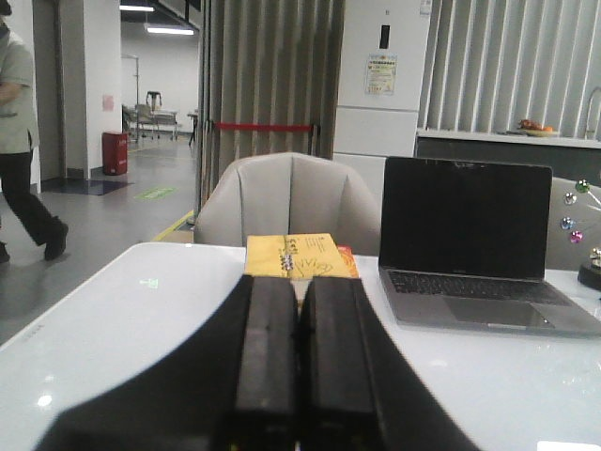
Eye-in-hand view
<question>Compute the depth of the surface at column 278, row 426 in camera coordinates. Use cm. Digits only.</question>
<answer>7.1</answer>
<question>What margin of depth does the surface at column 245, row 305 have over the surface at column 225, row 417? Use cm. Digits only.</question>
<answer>3.2</answer>
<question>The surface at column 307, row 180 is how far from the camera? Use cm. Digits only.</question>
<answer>123.2</answer>
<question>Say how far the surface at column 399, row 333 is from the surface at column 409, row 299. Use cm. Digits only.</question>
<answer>10.0</answer>
